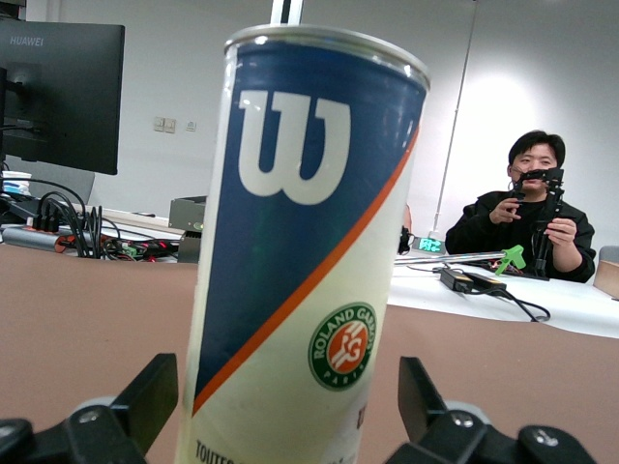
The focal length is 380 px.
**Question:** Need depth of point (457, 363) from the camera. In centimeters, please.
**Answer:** The camera is 41.7 centimeters from point (457, 363).

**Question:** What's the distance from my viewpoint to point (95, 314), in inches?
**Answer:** Close to 15.4 inches.

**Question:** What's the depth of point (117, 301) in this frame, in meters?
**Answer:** Depth: 0.437 meters.

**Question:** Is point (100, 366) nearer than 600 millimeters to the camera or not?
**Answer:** Yes.

